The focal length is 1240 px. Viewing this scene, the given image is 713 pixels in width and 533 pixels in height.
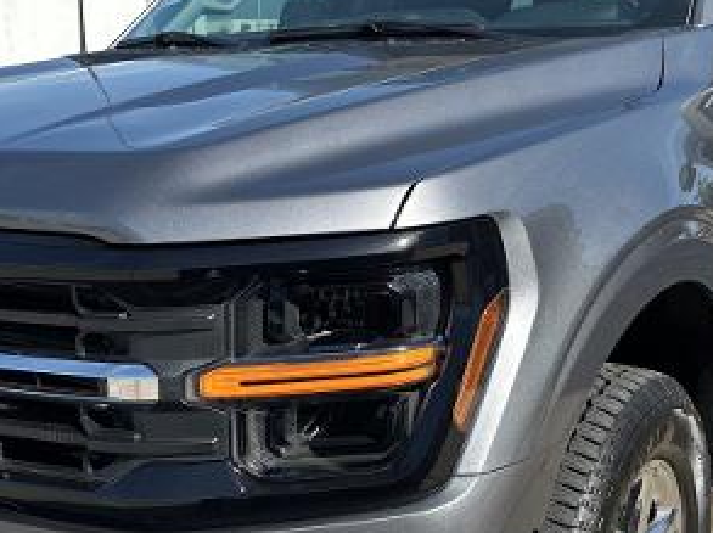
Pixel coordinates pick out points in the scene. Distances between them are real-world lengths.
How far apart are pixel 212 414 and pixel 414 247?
38 centimetres

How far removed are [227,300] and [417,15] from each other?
5.25ft

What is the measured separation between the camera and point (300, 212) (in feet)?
5.83

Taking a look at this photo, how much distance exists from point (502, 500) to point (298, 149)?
24.4 inches

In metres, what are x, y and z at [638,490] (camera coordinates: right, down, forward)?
(0.55, 0.43, 2.40)

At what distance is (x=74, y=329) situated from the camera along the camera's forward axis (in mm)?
1850

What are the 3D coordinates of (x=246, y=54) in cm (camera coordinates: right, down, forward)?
(-26, -50, 298)

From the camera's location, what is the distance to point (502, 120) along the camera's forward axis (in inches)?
85.7

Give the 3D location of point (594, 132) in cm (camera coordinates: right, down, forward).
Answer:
(43, -24, 225)

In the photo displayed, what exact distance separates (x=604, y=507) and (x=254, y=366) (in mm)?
719

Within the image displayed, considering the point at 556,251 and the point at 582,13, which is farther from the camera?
the point at 582,13

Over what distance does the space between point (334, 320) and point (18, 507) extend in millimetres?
585

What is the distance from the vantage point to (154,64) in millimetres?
2922

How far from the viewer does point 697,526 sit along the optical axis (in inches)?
104

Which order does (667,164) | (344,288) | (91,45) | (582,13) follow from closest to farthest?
(344,288) → (667,164) → (582,13) → (91,45)

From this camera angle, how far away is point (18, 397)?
191 cm

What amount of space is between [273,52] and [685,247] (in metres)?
1.11

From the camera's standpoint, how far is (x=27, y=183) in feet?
6.17

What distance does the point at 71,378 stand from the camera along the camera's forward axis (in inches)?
72.5

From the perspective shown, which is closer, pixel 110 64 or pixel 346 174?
pixel 346 174

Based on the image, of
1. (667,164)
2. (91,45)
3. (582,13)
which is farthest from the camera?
(91,45)

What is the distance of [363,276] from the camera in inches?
70.6
